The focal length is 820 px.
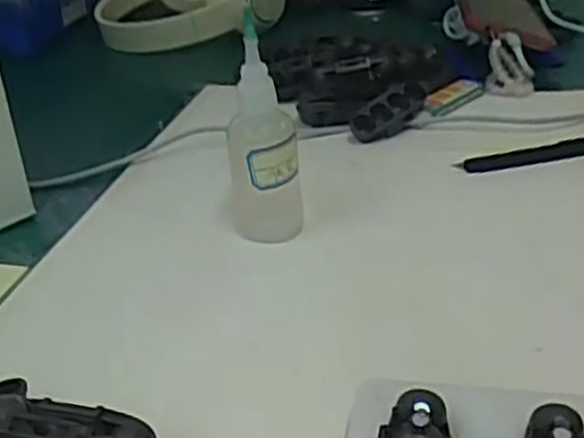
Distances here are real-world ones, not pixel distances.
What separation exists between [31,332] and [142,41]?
1.511 feet

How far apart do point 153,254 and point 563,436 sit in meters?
0.254

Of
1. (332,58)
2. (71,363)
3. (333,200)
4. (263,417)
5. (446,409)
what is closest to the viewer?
(446,409)

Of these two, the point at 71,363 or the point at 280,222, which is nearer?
the point at 71,363

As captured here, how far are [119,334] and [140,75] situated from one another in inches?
18.34

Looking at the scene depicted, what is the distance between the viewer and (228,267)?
1.452 feet

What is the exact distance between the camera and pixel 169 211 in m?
0.498

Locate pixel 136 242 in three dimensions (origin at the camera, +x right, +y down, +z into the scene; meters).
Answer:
(-0.090, 0.014, 0.466)

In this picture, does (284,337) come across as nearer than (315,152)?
Yes

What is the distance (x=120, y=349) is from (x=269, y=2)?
20.08 inches

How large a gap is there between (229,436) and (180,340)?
7.4 cm

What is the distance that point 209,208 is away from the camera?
1.640ft

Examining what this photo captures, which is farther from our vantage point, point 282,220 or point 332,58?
point 332,58

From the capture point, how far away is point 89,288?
1.394 feet

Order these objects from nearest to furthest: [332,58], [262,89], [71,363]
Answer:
[71,363], [262,89], [332,58]

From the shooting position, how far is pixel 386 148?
0.565 metres

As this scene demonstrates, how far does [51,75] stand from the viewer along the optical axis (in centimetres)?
85.2

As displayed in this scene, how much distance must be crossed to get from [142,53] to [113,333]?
0.468 metres

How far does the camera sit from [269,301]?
0.415 metres

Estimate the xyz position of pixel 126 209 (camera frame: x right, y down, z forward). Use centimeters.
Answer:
(-10.2, -0.6, 49.7)

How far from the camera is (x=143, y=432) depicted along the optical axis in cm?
30.9

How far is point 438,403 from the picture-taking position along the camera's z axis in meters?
0.297

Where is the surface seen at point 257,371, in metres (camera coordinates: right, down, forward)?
(-0.016, 0.068, 0.365)
